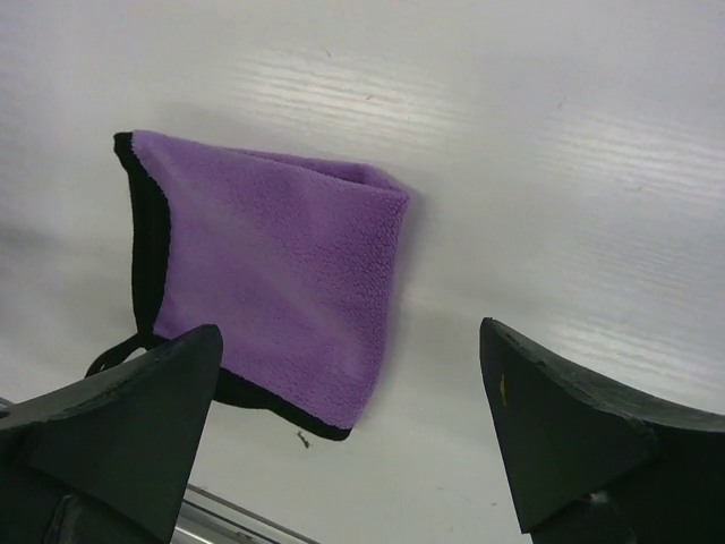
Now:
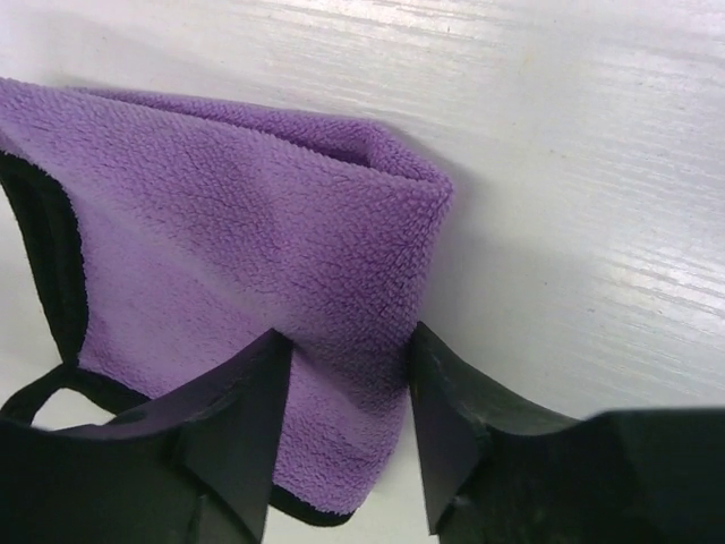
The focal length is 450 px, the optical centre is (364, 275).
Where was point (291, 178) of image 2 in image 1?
[320, 194]
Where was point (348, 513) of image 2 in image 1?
[345, 429]
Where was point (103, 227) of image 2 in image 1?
[186, 232]
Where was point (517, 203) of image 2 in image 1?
[448, 211]
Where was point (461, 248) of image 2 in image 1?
[418, 240]
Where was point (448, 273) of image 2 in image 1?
[410, 256]
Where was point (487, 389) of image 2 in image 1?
on the gripper
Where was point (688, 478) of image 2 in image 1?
on the gripper
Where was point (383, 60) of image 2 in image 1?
[373, 133]
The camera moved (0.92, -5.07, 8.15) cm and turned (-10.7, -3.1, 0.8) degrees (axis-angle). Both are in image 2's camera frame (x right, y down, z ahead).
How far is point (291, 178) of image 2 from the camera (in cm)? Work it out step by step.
Same point in image 1: (320, 194)
Lens distortion: small
Without the rotation = (320, 194) rotated by (10.7, 3.1, -0.8) degrees = (341, 104)
Disparity in y = 104 - 178 = -74 px
Pixels from centre = 104 - 275 = -171 px
Depth = (focal length * move down - pixels from centre * move ahead) / disparity = (450 * (-5.07) - (-171) * 8.15) / (-74) = (-2281.5 - (-1393.65)) / (-74) = -887.85 / (-74) = 12.0 cm
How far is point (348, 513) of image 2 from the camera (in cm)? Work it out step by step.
Same point in image 1: (345, 429)
Lens distortion: small
Without the rotation = (345, 429) rotated by (10.7, 3.1, -0.8) degrees = (371, 340)
Disparity in y = 340 - 513 = -173 px
Pixels from centre = 340 - 275 = 65 px
Depth = (focal length * move down - pixels from centre * move ahead) / disparity = (450 * (-5.07) - 65 * 8.15) / (-173) = (-2281.5 - 529.75) / (-173) = -2811.25 / (-173) = 16.2 cm
